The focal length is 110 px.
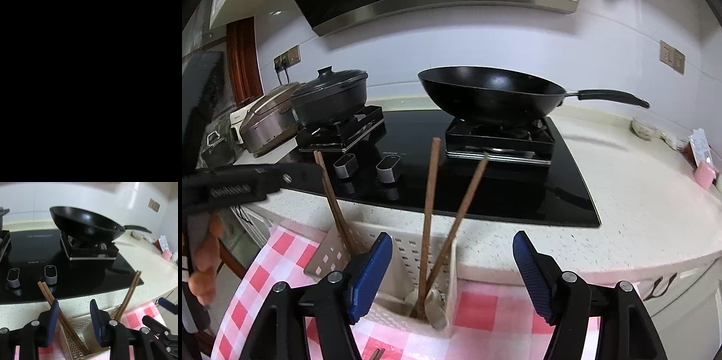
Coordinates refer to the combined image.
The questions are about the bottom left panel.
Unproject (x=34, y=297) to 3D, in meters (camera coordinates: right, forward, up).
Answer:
(-0.135, 0.241, -0.066)

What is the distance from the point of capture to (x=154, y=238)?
1.047 metres

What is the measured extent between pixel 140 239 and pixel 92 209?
53.2cm

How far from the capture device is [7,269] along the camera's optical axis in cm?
27.8

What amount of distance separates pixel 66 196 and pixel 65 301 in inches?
23.19

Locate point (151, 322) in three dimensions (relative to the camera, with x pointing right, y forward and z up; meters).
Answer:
(0.100, 0.134, -0.077)

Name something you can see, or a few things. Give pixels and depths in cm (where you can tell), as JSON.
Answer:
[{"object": "white perforated utensil caddy", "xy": [83, 336], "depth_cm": 26.7}, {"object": "wok", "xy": [87, 223]}]

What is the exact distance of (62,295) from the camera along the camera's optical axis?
0.270m

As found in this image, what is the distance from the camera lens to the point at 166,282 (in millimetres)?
484

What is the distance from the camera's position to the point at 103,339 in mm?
69

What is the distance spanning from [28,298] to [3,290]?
80mm

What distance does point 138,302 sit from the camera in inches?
12.80

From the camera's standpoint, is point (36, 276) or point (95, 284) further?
point (95, 284)

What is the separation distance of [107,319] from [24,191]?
2.240ft

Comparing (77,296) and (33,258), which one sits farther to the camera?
(33,258)

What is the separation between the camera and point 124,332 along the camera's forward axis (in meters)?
0.069

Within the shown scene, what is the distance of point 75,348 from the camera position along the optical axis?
24.4cm

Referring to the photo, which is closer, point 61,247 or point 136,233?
point 61,247
